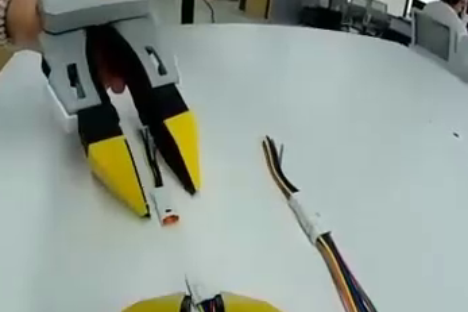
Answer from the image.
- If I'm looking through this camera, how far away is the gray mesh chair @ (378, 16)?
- The camera is 136.2 inches from the gray mesh chair @ (378, 16).
